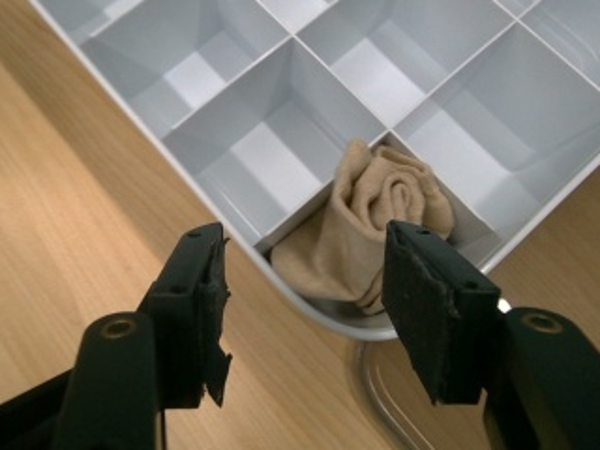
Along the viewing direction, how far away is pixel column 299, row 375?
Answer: 8.2 inches
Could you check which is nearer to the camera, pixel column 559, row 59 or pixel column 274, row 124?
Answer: pixel column 559, row 59
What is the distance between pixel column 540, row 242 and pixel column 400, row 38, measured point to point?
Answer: 5.5 inches
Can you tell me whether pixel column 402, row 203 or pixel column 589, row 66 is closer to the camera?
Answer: pixel column 402, row 203
